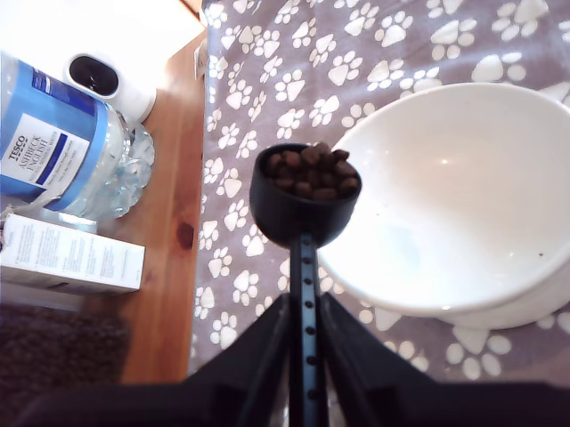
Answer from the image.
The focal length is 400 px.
point (x=434, y=339) distance to camera	24 cm
the food bowl at (x=463, y=205) depth value	22 cm
nearest pick (point (x=226, y=146), point (x=165, y=149))	point (x=226, y=146)
line length the food bowl at (x=463, y=205) to the spoon at (x=304, y=234)	11 cm
point (x=4, y=332) depth from viewpoint	38 cm
the spoon at (x=304, y=234) depth estimate	15 cm
point (x=508, y=127) distance to camera	21 cm
